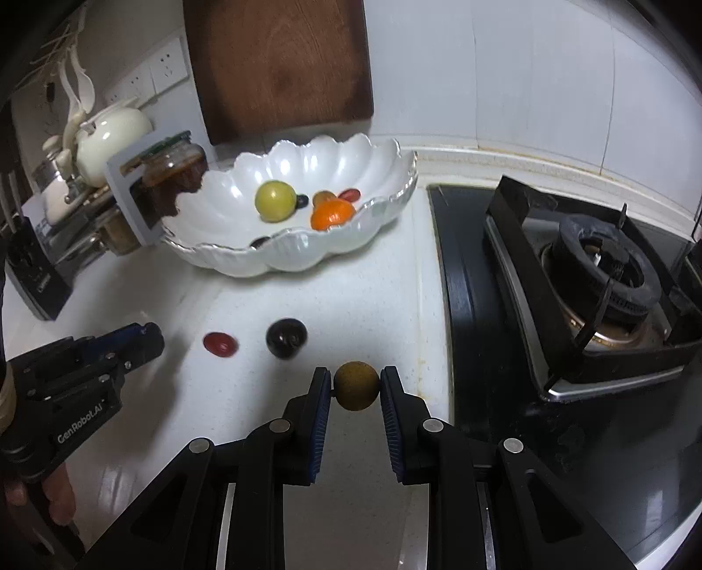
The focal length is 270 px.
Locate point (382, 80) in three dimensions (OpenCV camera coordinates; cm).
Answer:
(3.9, -30.7, 28.1)

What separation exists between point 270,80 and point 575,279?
42.2cm

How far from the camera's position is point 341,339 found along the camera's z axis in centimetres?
19.3

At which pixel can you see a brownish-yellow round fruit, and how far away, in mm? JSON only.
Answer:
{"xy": [356, 386], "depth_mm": 112}

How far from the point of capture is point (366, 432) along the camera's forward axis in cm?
14.6

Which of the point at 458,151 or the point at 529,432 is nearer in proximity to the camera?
the point at 529,432

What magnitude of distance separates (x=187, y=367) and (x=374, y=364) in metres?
0.152

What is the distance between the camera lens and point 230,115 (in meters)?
0.310

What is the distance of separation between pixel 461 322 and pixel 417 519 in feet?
0.444

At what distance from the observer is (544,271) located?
14.4 cm

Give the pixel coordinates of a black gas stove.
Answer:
(592, 272)

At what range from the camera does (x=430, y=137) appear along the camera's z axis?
1.111 feet

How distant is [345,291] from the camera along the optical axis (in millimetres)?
225

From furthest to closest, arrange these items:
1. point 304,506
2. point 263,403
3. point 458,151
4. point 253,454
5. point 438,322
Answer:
point 458,151, point 438,322, point 263,403, point 304,506, point 253,454

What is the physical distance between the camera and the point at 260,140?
1.219ft

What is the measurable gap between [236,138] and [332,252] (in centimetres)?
30.2

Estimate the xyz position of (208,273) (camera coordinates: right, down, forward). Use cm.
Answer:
(-16.2, -3.1, 26.9)

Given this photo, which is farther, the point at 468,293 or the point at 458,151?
the point at 458,151

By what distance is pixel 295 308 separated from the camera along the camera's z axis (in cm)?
21.8
